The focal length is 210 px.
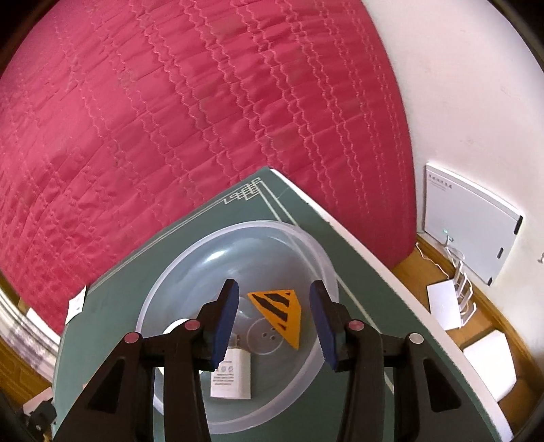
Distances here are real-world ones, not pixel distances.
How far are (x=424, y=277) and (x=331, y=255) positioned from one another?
844mm

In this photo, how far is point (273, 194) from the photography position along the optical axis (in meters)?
0.345

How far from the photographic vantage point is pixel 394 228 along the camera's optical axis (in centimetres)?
70.9

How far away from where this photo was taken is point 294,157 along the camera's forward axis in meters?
0.474

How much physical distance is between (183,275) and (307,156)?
1.272 ft

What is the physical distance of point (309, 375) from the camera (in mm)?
102

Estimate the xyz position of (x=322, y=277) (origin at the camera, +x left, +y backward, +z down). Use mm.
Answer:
(-39, -155, 36)

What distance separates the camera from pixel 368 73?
0.405 meters

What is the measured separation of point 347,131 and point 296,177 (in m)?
0.188

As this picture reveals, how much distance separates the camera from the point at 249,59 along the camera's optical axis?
1.106 feet

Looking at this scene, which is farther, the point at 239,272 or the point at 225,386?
the point at 239,272

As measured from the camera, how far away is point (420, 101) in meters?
0.422

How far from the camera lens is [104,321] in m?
0.287

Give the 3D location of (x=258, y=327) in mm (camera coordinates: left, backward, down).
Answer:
(13, -175, 88)

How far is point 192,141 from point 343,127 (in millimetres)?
367

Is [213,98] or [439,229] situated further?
[439,229]

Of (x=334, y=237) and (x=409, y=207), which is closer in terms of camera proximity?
(x=334, y=237)
